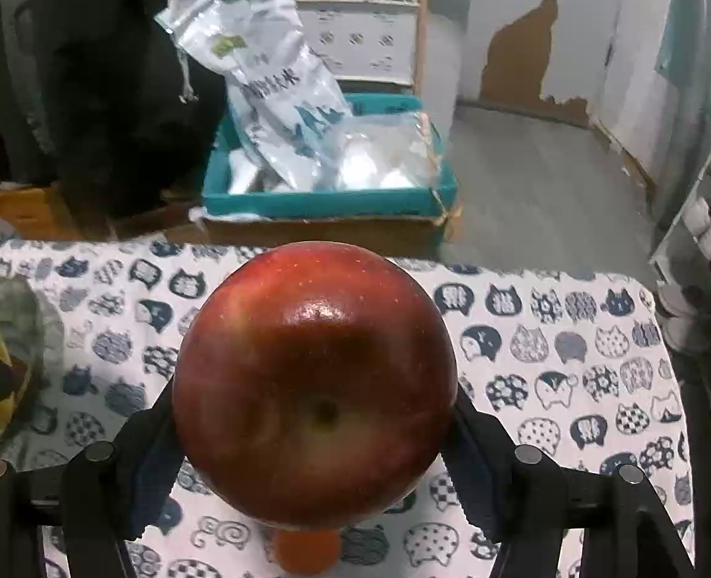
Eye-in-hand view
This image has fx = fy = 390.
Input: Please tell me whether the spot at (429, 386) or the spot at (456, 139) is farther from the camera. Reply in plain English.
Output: I think the spot at (456, 139).
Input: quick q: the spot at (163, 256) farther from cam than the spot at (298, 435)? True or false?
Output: true
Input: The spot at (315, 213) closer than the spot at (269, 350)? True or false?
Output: false
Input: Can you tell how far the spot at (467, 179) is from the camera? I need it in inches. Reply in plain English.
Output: It's 45.2 inches away.
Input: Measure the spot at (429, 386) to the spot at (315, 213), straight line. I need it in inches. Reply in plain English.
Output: Just about 17.4 inches.
